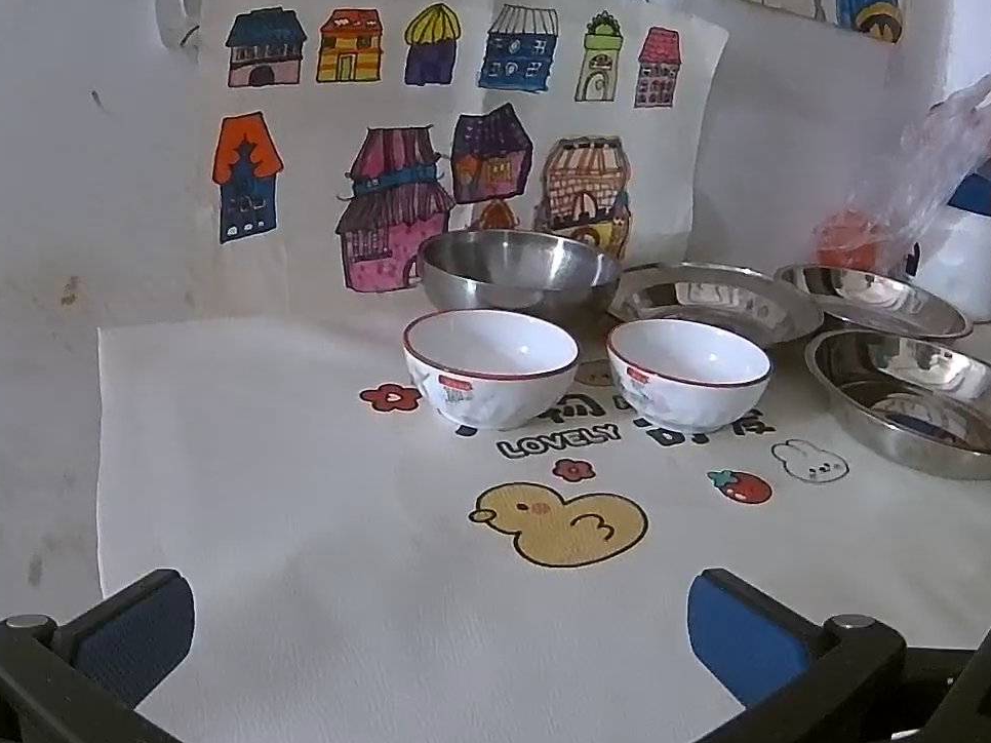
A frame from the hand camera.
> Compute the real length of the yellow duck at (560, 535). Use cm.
Approximately 7.2 cm.
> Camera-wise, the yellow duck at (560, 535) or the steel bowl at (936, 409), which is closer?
The yellow duck.
